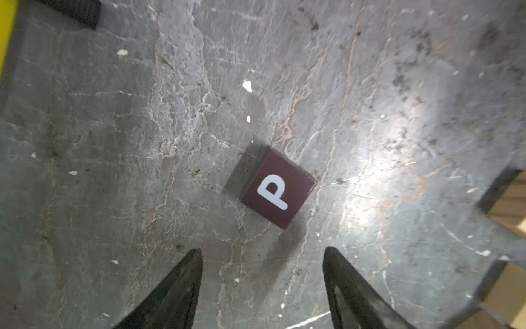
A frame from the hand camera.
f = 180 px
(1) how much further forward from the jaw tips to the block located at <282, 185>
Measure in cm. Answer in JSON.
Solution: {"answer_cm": 1.4}
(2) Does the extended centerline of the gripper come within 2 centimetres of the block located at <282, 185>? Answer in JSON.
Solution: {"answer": false}
